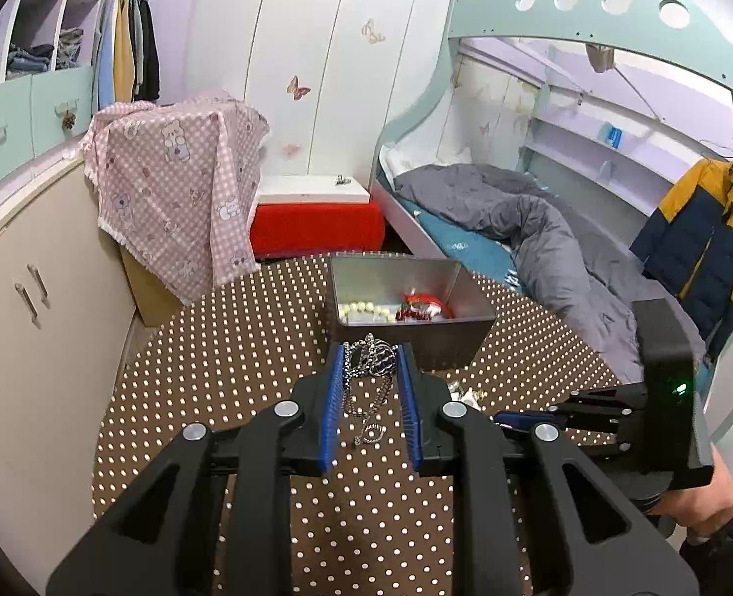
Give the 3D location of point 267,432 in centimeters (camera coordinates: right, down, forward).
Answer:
(-2.4, 3.4, 6.7)

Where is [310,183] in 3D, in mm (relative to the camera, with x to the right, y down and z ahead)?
(-291, -589, 1484)

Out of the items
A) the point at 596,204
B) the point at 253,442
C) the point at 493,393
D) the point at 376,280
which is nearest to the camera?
the point at 253,442

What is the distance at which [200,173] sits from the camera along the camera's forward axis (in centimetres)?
75.1

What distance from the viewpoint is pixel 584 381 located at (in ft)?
0.954

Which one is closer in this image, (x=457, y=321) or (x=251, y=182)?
(x=457, y=321)

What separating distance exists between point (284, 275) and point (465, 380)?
23.6 cm

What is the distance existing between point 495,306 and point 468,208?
97.6cm

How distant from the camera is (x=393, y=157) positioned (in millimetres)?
1539

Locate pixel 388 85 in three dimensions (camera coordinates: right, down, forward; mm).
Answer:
(115, -1148, 1361)

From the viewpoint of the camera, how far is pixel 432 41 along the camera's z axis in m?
1.223

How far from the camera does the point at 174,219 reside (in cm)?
80.1

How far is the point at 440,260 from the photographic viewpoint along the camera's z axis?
0.315m

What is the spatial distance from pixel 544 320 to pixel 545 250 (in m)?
0.629

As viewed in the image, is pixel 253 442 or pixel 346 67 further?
pixel 346 67

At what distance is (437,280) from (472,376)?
112 millimetres

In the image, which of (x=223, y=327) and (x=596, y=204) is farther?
(x=596, y=204)

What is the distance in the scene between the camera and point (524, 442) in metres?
0.066

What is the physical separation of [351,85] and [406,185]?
0.634 metres

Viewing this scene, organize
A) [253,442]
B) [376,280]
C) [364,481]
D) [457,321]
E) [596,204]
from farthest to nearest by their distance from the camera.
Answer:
[596,204] > [376,280] > [457,321] > [364,481] > [253,442]

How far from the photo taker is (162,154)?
26.68 inches

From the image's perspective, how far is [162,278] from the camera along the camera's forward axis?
89.1cm
